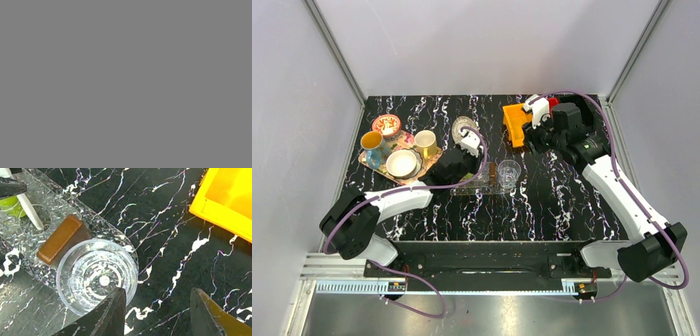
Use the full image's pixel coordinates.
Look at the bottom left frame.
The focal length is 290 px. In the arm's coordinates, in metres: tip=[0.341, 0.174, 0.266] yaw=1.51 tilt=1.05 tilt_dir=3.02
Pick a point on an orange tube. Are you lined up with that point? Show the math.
Orange tube: at (61, 240)
Spot straight below the gripper: (140, 306)
Gap right in the picture ≈ -0.088 m
Gap up in the picture ≈ 0.068 m
Picture right, in the arm's axes = (cos(yaw), sin(yaw)) = (cos(1.51), sin(1.51)) = (0.061, 0.998)
Picture up, in the arm's axes = (-sin(yaw), cos(yaw)) = (-0.998, 0.061)
Move = gap right * picture right + gap up * picture up = -0.088 * (0.061, 0.998) + 0.068 * (-0.998, 0.061) = (-0.073, -0.084) m
Goal = tip + move = (0.341, 0.174) + (-0.073, -0.084) = (0.268, 0.090) m
Distance to move = sqrt((-0.073)^2 + (-0.084)^2) = 0.111 m
Lined up (within 0.02 m)? 0.111 >= 0.02, so no
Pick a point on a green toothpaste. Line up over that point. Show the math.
Green toothpaste: at (13, 209)
Spot straight below the gripper: (140, 306)
Gap right in the picture ≈ -0.153 m
Gap up in the picture ≈ 0.111 m
Picture right, in the arm's axes = (cos(yaw), sin(yaw)) = (cos(1.51), sin(1.51)) = (0.061, 0.998)
Picture up, in the arm's axes = (-sin(yaw), cos(yaw)) = (-0.998, 0.061)
Move = gap right * picture right + gap up * picture up = -0.153 * (0.061, 0.998) + 0.111 * (-0.998, 0.061) = (-0.120, -0.146) m
Goal = tip + move = (0.341, 0.174) + (-0.120, -0.146) = (0.221, 0.028) m
Distance to move = sqrt((-0.120)^2 + (-0.146)^2) = 0.189 m
Lined up already (within 0.02 m)? 0.189 >= 0.02, so no
